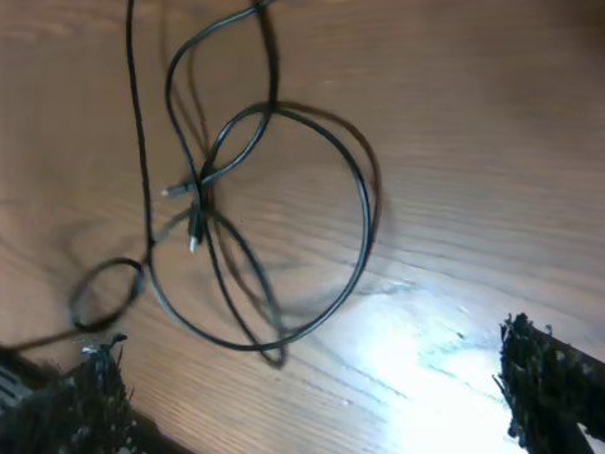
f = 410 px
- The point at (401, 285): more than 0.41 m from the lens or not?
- no
